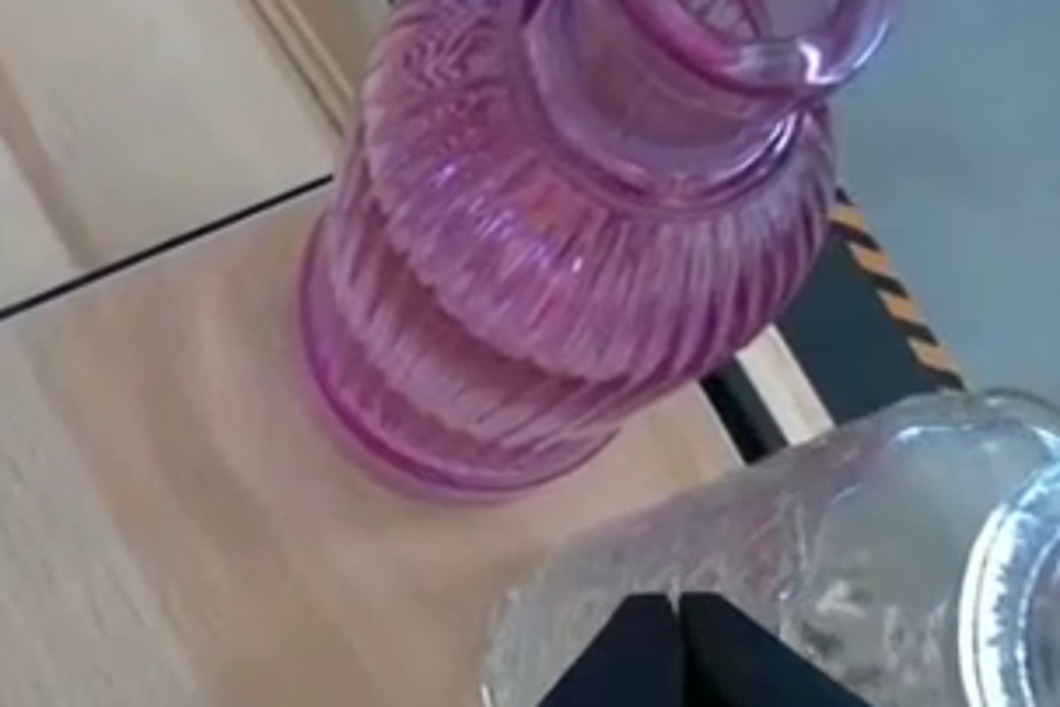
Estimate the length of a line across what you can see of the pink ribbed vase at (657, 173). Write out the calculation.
Real size ≈ 5.7 cm
Endpoints: (370, 71), (832, 235)
Size in the image = √((832 - 370)² + (235 - 71)²) = 490 px
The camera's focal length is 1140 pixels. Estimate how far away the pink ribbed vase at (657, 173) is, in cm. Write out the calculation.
Distance = focal length × real size / size in the image = 1140 × 5.7 / 490 = 13.3 cm
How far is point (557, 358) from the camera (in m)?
0.139
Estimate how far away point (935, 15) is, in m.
1.422
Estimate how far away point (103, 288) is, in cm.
20.0
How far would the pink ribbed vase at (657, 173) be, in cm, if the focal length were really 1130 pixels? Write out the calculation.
Distance = focal length × real size / size in the image = 1130 × 5.7 / 490 = 13.1 cm
